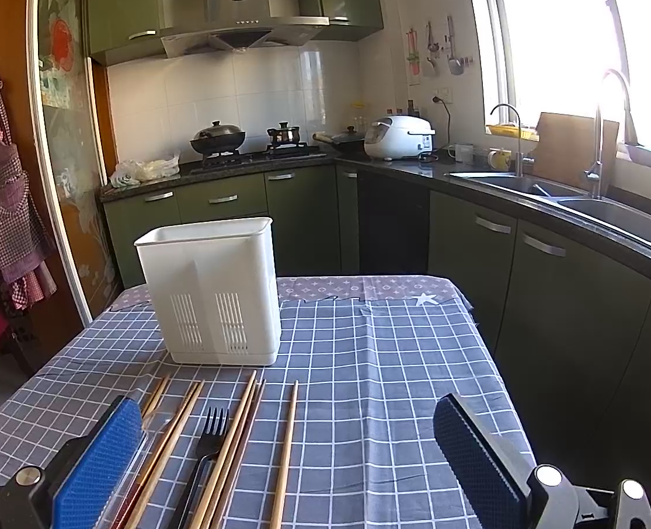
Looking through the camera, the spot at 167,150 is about 82.8 inches away.
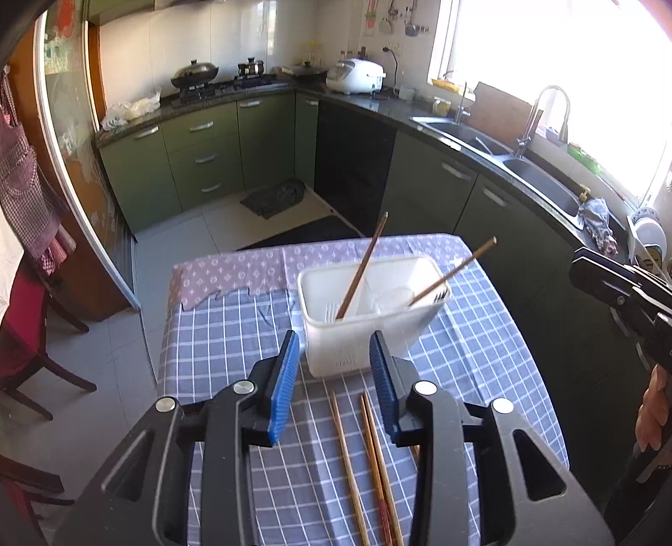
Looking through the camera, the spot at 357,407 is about 12.1 inches away.
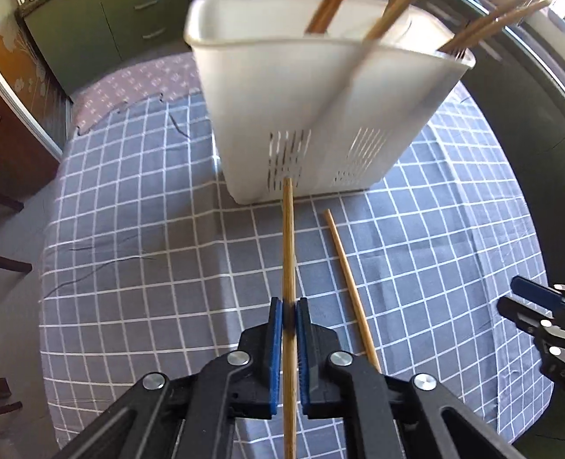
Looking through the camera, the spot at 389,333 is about 7.9 inches away.
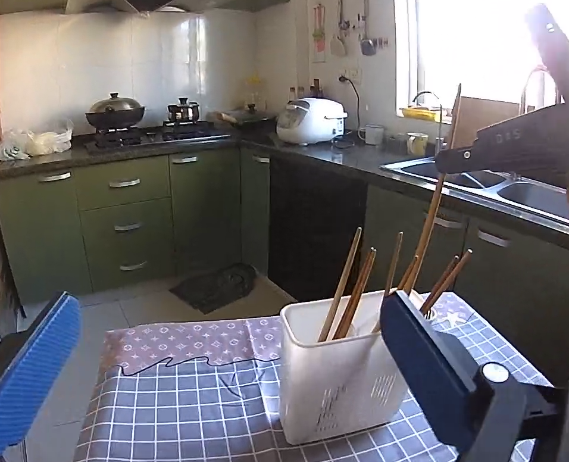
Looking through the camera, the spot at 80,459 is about 11.9 inches away.
